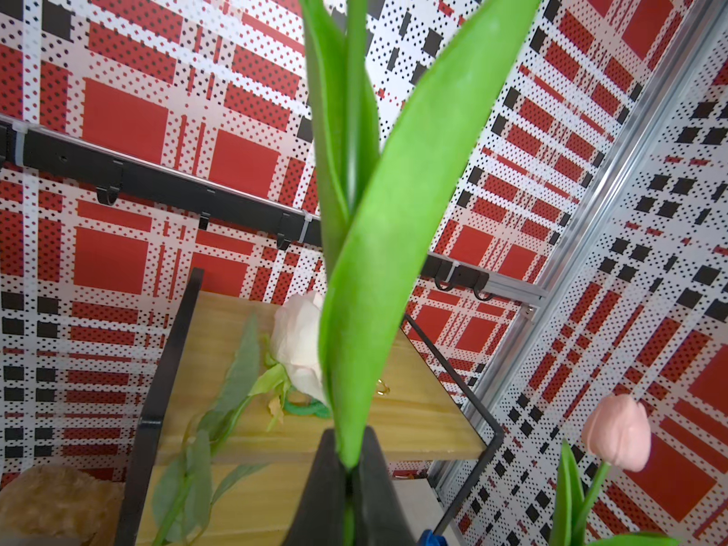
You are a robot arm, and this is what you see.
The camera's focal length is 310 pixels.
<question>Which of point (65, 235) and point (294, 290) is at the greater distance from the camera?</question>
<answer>point (294, 290)</answer>
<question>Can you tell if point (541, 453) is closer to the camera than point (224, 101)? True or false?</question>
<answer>False</answer>
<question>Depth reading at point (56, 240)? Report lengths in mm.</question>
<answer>311</answer>
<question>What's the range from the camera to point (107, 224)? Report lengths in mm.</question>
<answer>322</answer>
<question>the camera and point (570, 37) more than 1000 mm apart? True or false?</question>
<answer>False</answer>
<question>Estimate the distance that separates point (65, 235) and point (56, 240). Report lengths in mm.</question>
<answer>10</answer>
